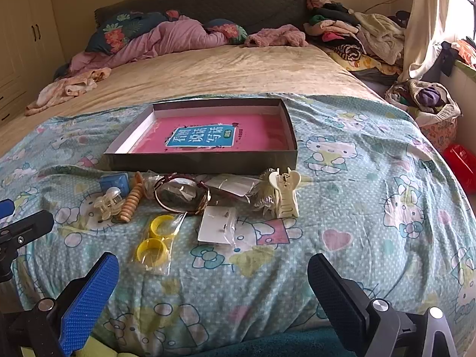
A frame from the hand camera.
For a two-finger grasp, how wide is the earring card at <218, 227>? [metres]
Around 0.041m.
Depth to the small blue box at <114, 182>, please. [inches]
Around 12.3in.
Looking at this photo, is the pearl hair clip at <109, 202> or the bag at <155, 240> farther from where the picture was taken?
The pearl hair clip.
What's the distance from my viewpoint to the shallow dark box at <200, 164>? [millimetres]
Around 332mm.
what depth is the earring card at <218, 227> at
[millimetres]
Around 270mm.
